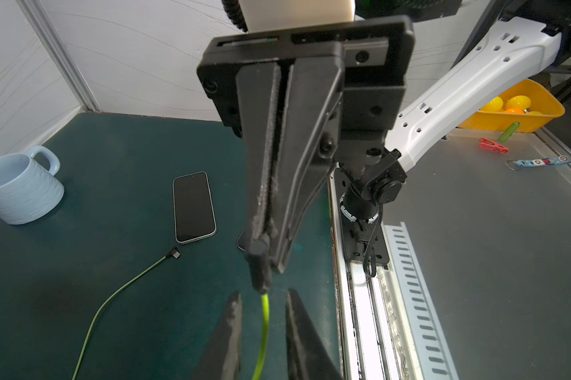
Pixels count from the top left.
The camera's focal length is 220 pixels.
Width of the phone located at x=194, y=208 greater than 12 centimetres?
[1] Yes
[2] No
2
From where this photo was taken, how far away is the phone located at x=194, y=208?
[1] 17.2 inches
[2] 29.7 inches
1
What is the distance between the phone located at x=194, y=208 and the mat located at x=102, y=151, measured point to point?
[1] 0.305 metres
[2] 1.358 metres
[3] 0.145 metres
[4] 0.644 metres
1
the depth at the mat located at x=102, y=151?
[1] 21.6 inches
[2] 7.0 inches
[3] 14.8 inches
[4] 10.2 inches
1
